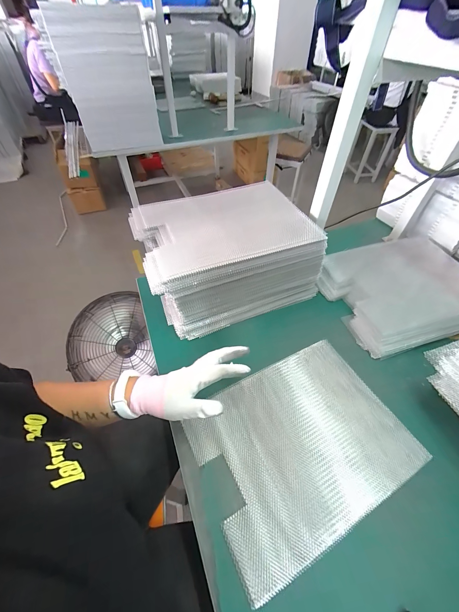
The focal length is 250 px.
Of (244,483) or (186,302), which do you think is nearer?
(244,483)

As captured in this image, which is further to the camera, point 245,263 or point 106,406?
point 245,263

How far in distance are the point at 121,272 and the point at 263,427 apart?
187.5 cm

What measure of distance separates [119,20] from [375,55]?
1.031m

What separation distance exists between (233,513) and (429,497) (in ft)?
0.982

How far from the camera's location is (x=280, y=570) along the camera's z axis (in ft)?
1.046

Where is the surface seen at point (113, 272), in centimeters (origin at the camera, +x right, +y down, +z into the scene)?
(-91.4, -26.5, 201.3)

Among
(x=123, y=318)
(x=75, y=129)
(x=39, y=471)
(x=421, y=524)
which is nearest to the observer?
(x=39, y=471)

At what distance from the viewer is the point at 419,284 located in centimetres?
57.4

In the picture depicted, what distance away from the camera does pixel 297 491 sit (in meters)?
0.377

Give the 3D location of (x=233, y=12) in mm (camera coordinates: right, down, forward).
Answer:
(16, -1172, 1014)

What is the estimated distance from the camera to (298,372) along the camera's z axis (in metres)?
0.480

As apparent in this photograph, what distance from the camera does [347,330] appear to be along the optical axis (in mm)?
555

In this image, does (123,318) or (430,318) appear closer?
(430,318)

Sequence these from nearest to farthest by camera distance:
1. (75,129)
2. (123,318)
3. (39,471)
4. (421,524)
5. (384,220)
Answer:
(39,471) → (421,524) → (384,220) → (123,318) → (75,129)

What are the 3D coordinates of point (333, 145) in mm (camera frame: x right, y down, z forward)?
(193, -298, 472)

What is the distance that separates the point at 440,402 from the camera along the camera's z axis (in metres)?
0.463

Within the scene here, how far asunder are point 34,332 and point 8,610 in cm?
214.5

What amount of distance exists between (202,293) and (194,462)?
0.279 meters

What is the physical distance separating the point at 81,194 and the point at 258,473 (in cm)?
239.7

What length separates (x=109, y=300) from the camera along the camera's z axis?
104.5 cm

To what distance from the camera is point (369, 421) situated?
43.7 cm

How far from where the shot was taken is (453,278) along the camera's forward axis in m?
0.595
